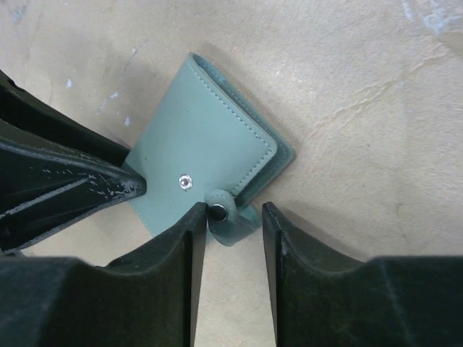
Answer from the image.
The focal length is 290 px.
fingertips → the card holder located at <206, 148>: 3 centimetres
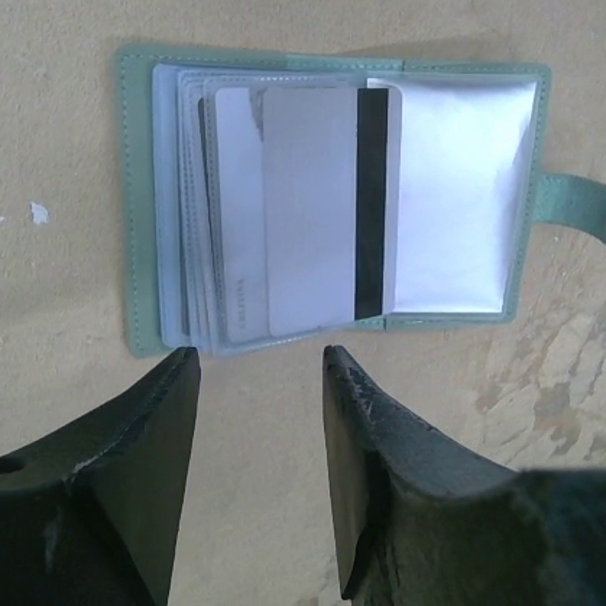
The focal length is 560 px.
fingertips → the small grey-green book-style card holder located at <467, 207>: 11 centimetres
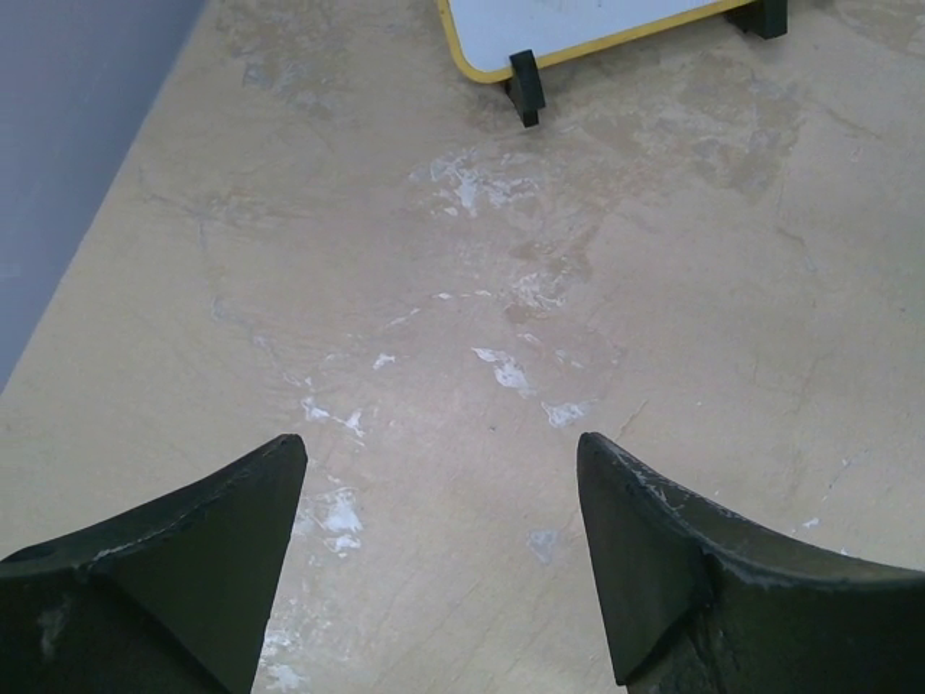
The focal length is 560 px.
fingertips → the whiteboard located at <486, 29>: 26 centimetres
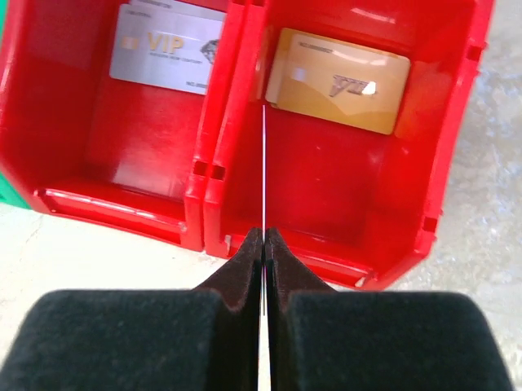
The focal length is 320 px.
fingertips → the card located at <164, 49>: 16 centimetres
